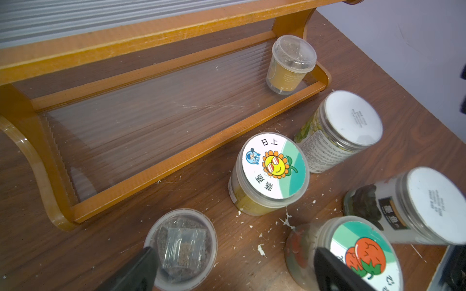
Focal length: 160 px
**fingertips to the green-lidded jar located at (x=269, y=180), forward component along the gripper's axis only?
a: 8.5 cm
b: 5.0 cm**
a

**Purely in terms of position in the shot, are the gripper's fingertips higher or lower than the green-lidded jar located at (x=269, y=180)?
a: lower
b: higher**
a

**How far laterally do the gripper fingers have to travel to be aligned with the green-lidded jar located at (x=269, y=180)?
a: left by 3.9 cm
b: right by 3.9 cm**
b

